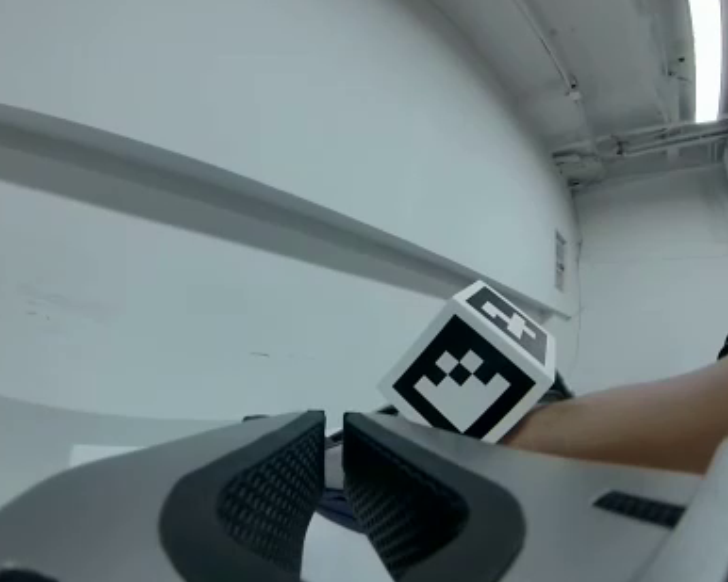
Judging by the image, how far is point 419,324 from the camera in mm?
1372

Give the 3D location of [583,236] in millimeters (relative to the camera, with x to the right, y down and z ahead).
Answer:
(2497, -592, 2819)

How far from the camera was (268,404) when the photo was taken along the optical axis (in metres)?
0.90

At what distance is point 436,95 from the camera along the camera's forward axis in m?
1.24

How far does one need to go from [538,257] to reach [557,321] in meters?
0.93

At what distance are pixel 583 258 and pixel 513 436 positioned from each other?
3.59m

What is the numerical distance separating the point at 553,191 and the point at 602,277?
1.13 m

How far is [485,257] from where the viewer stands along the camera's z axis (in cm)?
148.0

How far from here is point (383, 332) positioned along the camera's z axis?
1.22m

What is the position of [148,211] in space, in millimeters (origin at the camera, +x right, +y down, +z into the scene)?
(-601, -221, 653)

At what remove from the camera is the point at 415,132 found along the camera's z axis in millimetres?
1126

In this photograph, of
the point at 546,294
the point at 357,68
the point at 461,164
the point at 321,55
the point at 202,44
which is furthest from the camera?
the point at 546,294

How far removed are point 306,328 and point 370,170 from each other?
1.999ft

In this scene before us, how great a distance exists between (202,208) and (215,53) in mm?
468

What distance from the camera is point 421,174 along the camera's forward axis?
1.14m

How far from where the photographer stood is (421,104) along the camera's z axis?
115.9 cm

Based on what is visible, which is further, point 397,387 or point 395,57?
point 395,57

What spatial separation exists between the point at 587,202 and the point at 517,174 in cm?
180.0

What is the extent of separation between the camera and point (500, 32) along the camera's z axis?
4.636 ft

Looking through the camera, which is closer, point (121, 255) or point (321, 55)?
point (121, 255)

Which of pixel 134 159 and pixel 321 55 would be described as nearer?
pixel 134 159

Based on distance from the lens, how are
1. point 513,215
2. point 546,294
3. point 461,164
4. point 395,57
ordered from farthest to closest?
point 546,294
point 513,215
point 461,164
point 395,57

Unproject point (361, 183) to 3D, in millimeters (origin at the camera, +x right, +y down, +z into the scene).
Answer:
(-6, -370, 942)
